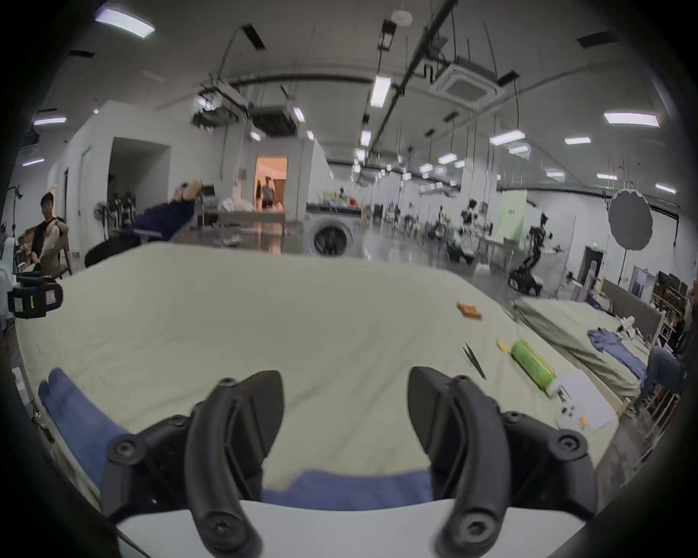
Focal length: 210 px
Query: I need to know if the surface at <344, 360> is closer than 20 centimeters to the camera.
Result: nope
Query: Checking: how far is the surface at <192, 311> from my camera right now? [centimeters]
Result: approximately 44.2 centimeters
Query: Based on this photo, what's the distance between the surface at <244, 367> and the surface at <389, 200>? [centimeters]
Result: approximately 806.1 centimeters
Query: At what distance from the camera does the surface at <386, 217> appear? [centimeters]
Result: approximately 769.2 centimeters
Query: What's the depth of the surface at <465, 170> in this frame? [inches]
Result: approximately 234.3 inches
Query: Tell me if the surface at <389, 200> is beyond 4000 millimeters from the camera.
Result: yep
